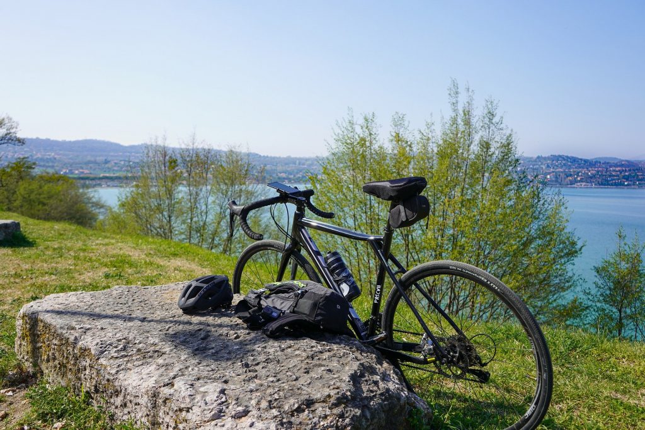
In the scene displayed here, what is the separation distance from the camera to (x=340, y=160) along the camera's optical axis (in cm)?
1703

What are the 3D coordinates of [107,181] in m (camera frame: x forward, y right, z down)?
(50.91, -24.18, -3.75)

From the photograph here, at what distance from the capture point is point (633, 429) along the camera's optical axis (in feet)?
9.69

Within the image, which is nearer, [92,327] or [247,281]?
[92,327]

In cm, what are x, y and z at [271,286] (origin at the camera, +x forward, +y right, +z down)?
(337, -38, 53)

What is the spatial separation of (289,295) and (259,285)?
132 centimetres

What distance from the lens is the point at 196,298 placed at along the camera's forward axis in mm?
3373

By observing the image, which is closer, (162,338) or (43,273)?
(162,338)

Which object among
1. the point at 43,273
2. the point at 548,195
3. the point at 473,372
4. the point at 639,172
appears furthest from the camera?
the point at 639,172

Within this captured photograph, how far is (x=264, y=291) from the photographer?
3430 millimetres

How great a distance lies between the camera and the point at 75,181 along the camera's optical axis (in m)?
38.4

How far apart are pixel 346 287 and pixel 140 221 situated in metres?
28.6

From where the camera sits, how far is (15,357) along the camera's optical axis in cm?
387

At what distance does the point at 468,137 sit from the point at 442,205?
15.1 ft

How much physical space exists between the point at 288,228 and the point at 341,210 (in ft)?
43.1

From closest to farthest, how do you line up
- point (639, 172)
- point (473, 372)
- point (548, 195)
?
point (473, 372) < point (548, 195) < point (639, 172)

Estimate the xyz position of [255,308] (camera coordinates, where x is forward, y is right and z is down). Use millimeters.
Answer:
(3105, -460, 644)

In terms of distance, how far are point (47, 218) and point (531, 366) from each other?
3321 cm

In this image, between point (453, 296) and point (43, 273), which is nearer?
point (453, 296)

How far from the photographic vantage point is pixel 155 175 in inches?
1148

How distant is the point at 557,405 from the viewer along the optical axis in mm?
3221

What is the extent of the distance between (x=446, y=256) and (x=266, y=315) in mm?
13809

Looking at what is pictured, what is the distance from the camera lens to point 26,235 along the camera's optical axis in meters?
11.0
